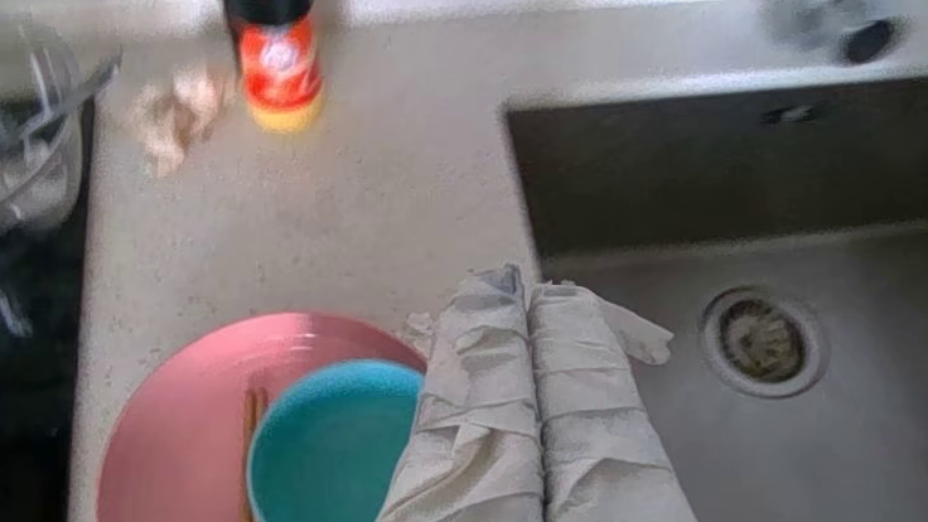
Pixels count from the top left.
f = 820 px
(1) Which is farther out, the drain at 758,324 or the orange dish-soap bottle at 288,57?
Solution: The drain
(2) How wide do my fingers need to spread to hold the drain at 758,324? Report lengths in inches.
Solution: Around 4.6 in
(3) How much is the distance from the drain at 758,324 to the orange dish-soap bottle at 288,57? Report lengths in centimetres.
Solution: Around 49.9 cm
